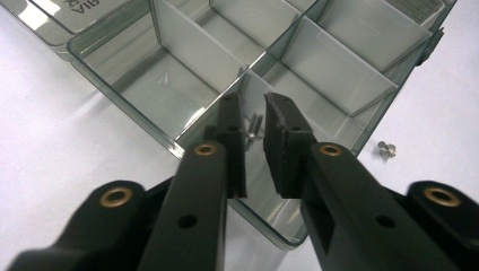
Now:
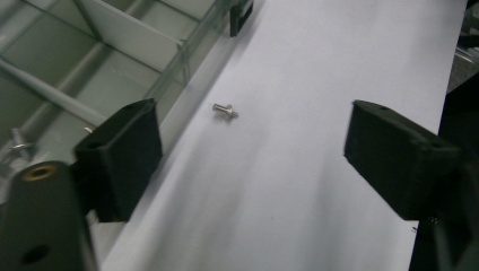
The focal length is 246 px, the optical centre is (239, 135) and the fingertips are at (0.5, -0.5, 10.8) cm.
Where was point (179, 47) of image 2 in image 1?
[388, 89]
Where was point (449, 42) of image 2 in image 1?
out of view
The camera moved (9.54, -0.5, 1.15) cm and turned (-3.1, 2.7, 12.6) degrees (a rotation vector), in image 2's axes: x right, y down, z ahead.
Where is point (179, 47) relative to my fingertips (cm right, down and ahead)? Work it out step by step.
Match in image 1: (388, 89)
Lens distortion: small
With the camera's turn undone = (388, 89) rotated by (3.1, -2.7, -12.6) degrees = (360, 47)
Disparity in x = 360 - 179 = 181 px
Pixels from centre = 360 - 239 = 121 px
Depth = (focal length * move right - pixels from centre * move ahead) / disparity = (246 * 9.54 - 121 * 1.15) / 181 = (2346.84 - 139.15) / 181 = 2207.69 / 181 = 12.2 cm
Right of the camera = (x - centre x) * depth / focal length = (179 - 239) * 12.2 / 246 = -3.0 cm
Down from the camera = (y - centre y) * depth / focal length = (47 - 135) * 12.2 / 246 = -4.4 cm
From the fingertips = (right, down, depth) - fingertips = (-3.0, -4.4, 12.2) - (0.5, -0.5, 10.8) = (-3.5, -3.9, 1.4) cm
Is that point where the fingertips would close? no
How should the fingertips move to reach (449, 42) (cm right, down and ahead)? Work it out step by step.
Match in image 1: out of view, so can't triangulate
Depth by eye ~ 20.3 cm
Right of the camera ~ 17.5 cm
Down from the camera ~ -7.8 cm
From the fingertips = (right, down, depth) - fingertips = (17.5, -7.8, 20.3) - (0.5, -0.5, 10.8) = (17.0, -7.3, 9.5) cm
Is that point where the fingertips would close? no
